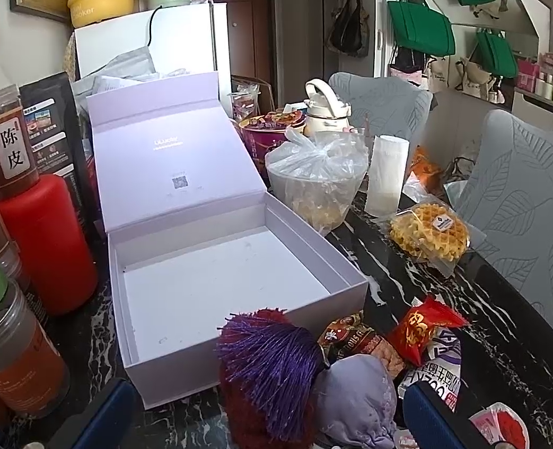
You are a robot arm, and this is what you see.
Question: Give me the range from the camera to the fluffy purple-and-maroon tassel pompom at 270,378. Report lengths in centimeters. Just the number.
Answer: 17.0

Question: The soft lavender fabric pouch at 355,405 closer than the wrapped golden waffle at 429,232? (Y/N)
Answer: Y

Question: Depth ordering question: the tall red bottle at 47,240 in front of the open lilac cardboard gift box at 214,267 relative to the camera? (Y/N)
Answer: Y

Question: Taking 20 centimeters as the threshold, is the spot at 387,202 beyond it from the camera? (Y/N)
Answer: Y

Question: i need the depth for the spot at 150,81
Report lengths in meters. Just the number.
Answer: 0.474

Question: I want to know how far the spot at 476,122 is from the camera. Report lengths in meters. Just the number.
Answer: 1.917

